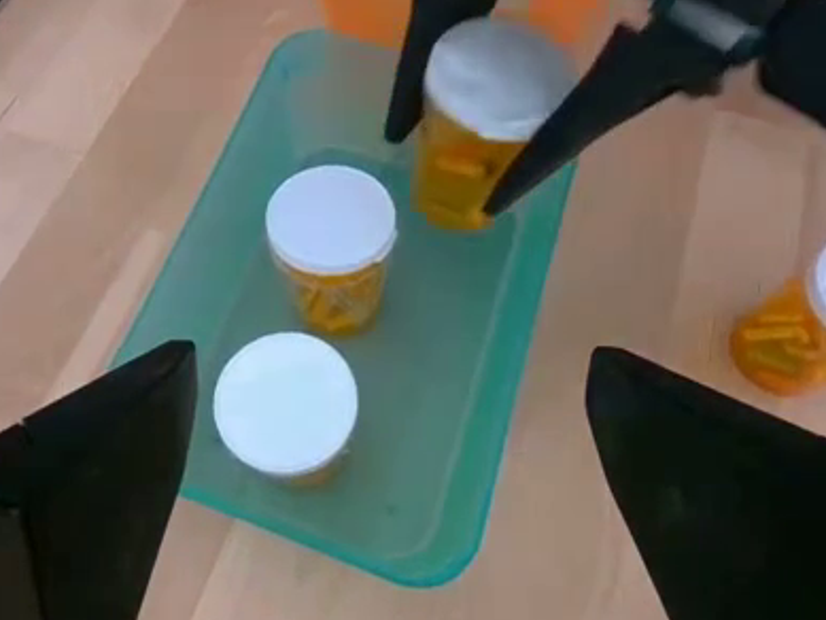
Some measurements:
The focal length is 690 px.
1. Which way, up or down in the image, would the teal bin at <393, 519> have to slide to end up at the white round bottle cap at <285, 400>?
(A) up (B) down
(A) up
2. Does the white round bottle cap at <285, 400> measure narrower than 3 cm?
(A) No (B) Yes
(A) No
